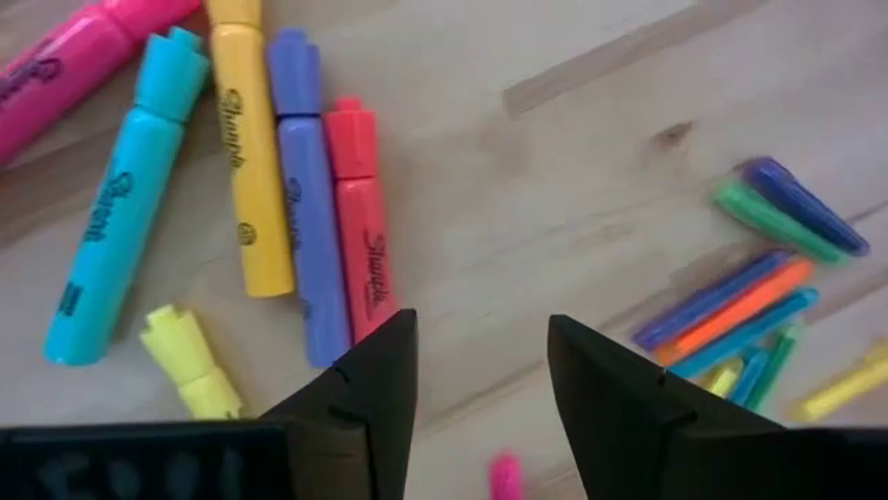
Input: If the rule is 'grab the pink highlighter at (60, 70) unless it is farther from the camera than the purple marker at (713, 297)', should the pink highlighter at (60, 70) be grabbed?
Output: Yes
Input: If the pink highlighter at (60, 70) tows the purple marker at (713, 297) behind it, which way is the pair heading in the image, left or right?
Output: Left
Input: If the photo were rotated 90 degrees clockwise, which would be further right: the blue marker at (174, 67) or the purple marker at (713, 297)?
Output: The blue marker
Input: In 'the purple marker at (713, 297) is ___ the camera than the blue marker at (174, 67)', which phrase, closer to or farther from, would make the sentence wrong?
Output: Closer to
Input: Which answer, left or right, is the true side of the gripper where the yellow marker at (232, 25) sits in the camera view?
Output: Left
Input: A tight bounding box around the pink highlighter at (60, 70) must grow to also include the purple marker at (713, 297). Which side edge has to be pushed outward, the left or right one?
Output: Right
